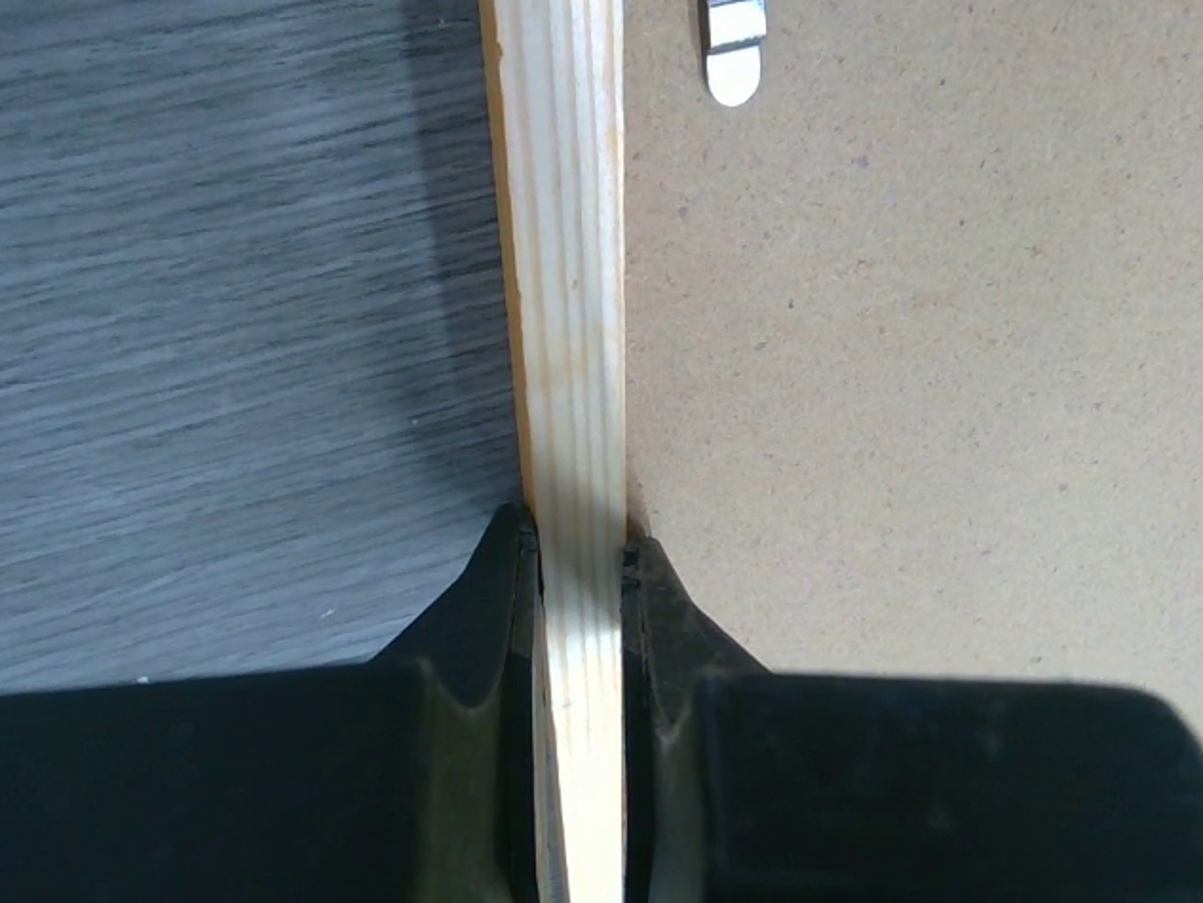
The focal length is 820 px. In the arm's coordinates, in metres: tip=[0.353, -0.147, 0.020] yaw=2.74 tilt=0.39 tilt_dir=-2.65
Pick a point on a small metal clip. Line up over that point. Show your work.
Small metal clip: at (738, 33)
Where the gripper would land: (585, 526)
Offset right in the image ≈ 0.021 m
Offset up in the image ≈ 0.083 m
Image right, in the arm's axes = (cos(yaw), sin(yaw)) = (cos(2.74), sin(2.74)) = (-0.920, 0.391)
Image up, in the arm's axes = (-sin(yaw), cos(yaw)) = (-0.391, -0.920)
Move = offset right × image right + offset up × image up = 0.021 × (-0.920, 0.391) + 0.083 × (-0.391, -0.920) = (-0.052, -0.068) m
Target = tip + move = (0.353, -0.147) + (-0.052, -0.068) = (0.301, -0.215) m
Distance to move = √((-0.052)² + (-0.068)²) = 0.086 m
Lined up already (within 0.02 m)? 0.086 ≥ 0.02, so no
